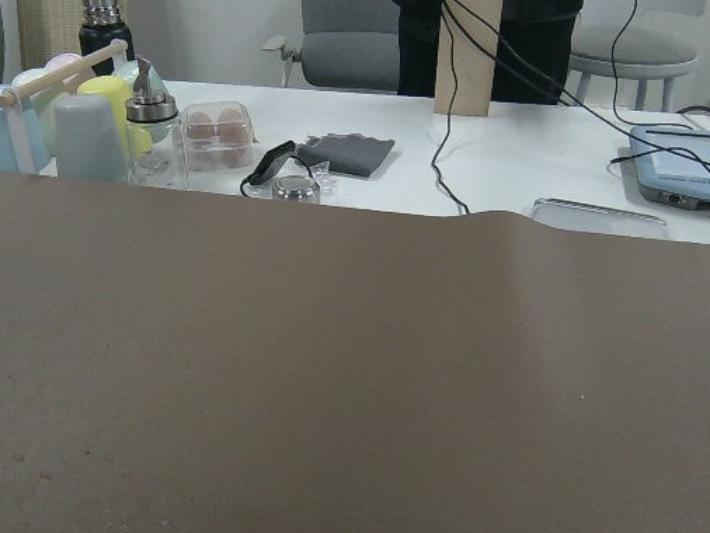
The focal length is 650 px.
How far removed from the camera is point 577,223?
2.384ft

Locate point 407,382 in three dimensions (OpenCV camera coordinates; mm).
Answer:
(31, 70, 395)

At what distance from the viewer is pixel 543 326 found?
0.447 meters

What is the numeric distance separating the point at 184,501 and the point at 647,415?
0.257 meters

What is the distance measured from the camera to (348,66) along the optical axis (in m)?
2.177

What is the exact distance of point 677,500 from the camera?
328 millimetres

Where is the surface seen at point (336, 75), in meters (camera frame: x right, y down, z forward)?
(-0.065, -0.647, 2.200)

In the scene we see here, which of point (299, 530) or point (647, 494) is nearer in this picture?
point (299, 530)

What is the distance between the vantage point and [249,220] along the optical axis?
1.869 feet

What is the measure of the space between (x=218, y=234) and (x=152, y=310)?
0.114 meters

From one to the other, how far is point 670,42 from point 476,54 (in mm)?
957

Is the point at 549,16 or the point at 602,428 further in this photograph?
the point at 549,16

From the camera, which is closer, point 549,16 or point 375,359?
point 375,359

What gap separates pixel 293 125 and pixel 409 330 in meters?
0.710

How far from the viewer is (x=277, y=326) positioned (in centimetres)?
44.0

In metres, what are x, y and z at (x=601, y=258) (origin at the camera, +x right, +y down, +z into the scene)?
(0.193, -0.006, 0.524)

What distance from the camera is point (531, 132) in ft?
3.505

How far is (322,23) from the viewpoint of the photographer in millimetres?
2181

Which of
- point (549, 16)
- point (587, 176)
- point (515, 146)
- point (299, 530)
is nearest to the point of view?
point (299, 530)

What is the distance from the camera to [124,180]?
705 millimetres

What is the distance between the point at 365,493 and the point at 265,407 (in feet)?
0.265

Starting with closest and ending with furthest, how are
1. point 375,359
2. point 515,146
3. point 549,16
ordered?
point 375,359 → point 515,146 → point 549,16
